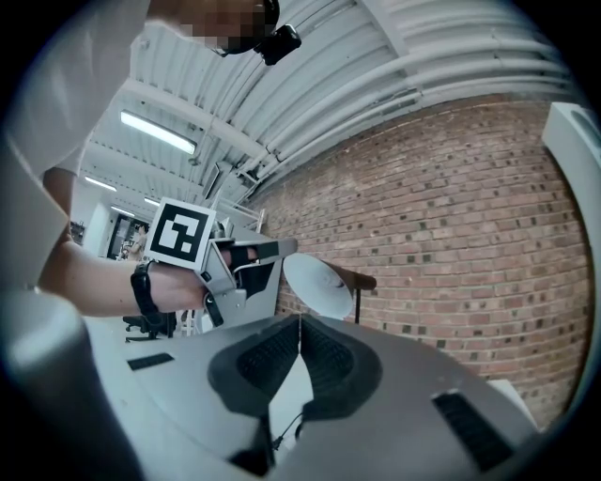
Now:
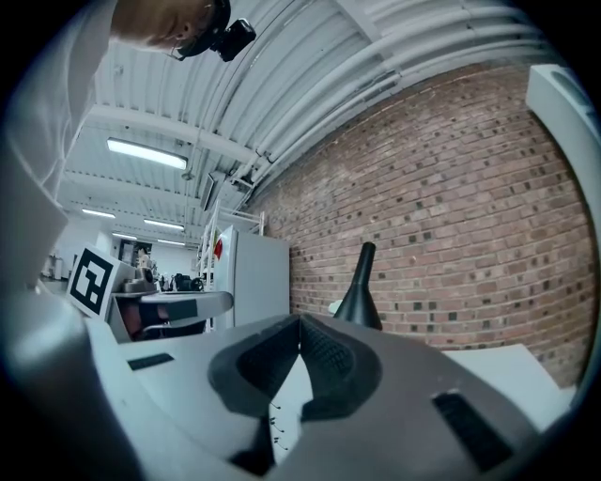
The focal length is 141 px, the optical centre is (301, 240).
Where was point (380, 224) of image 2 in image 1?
[380, 239]
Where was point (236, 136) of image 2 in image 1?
[248, 130]
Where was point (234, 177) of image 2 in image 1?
[240, 170]
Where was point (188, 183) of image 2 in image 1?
[193, 169]
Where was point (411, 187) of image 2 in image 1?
[417, 206]
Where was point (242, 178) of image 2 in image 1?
[248, 172]
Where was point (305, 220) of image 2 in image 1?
[304, 224]
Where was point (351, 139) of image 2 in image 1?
[363, 150]
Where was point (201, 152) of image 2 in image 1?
[211, 140]
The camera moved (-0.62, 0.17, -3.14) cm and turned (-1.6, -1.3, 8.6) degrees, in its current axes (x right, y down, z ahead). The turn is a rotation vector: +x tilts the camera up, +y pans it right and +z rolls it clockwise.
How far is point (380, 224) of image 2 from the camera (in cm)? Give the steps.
In image 1: (380, 239)
Lens distortion: too large to triangulate
Estimated depth: about 78.3 cm
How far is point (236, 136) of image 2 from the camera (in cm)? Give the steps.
In image 1: (248, 130)
Lens distortion: too large to triangulate
Estimated depth: about 151.4 cm
